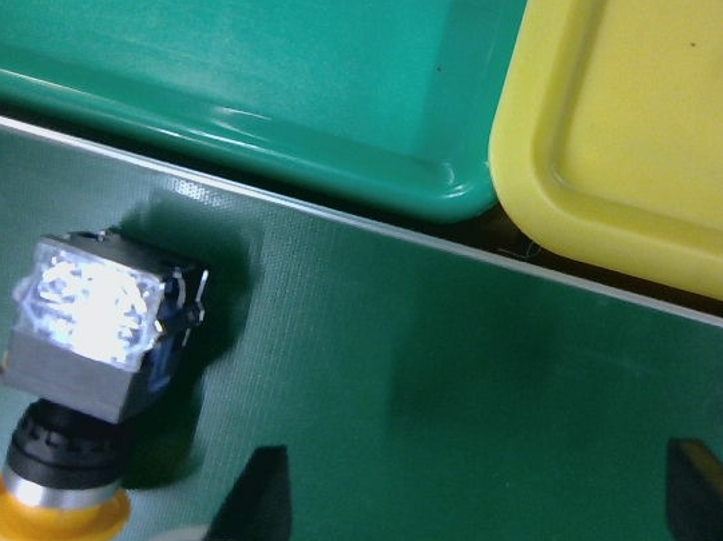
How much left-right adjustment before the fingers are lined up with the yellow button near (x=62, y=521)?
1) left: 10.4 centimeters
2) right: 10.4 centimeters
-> 1
